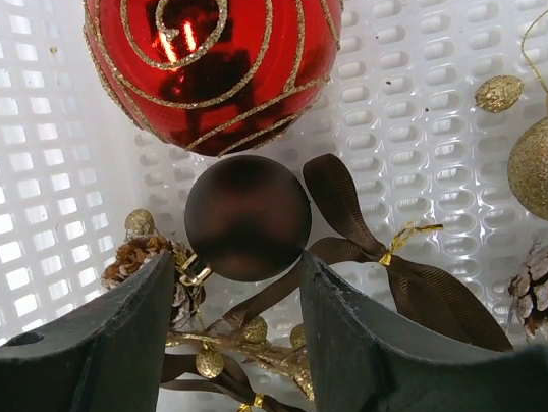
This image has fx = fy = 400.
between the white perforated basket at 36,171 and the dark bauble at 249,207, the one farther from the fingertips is the white perforated basket.
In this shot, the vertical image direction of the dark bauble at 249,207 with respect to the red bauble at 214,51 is down.
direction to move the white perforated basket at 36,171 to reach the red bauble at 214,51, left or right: right
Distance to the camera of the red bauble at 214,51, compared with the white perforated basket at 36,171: closer.
